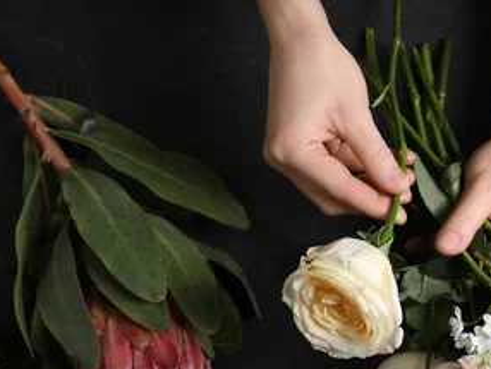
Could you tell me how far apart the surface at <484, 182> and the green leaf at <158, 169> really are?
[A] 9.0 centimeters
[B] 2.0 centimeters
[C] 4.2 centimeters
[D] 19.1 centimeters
D
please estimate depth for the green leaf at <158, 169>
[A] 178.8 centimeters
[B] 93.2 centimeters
B
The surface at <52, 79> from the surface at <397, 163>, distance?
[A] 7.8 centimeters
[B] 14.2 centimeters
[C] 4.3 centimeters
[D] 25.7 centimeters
D
